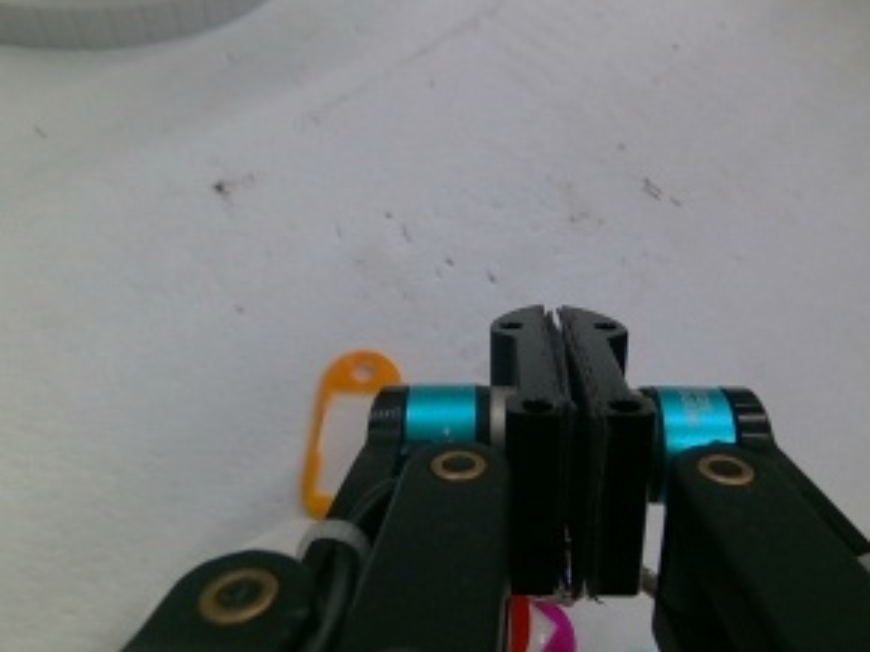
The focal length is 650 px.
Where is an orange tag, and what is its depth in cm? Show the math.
Position in the image: (360, 372)
Edges: (303, 483), (374, 355)
Size in the image = √((374 - 303)² + (483 - 355)²) = 146 px
Physical size ≈ 4.0 cm
Depth = focal length × physical size / size in the image = 650 × 4.0 / 146 = 17.8 cm
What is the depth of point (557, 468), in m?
0.083
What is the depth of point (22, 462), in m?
0.156
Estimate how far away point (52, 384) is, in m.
0.166
